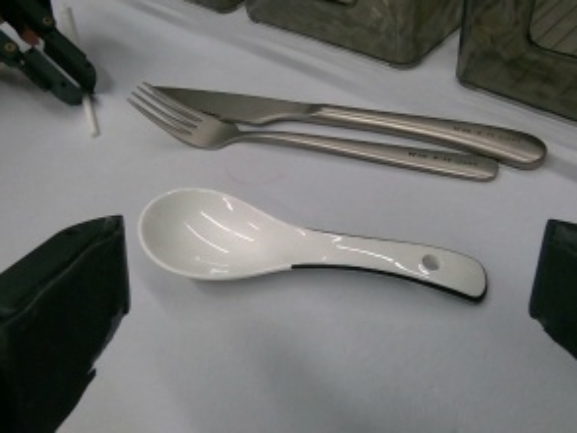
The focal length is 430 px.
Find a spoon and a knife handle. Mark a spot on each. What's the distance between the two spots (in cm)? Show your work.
Spoon: pixel (212, 240), depth: about 17.9 cm
Knife handle: pixel (505, 144), depth: about 18.6 cm
Gap in the image plane: about 13.4 cm
Depth gap = 18.6 - 17.9 = 0.7 cm
Straight-line distance = sqrt(gap in the image plane^2 + depth gap^2) = sqrt(13.4^2 + 0.7^2) = 13.4 cm
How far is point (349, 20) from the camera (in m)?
0.248
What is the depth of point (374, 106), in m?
0.227
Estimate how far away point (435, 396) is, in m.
0.130
